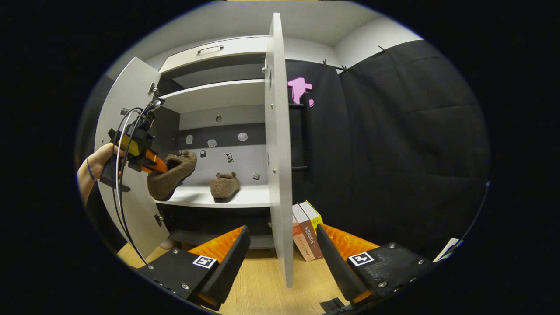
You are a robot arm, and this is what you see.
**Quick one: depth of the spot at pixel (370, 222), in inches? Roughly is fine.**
30 inches

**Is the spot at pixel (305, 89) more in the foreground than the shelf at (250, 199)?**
no

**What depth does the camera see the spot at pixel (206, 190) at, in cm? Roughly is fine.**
56 centimeters

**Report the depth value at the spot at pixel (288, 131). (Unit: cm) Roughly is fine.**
15 centimeters

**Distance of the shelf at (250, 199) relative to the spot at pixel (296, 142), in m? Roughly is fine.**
0.59 meters

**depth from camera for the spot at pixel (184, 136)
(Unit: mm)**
628 millimeters

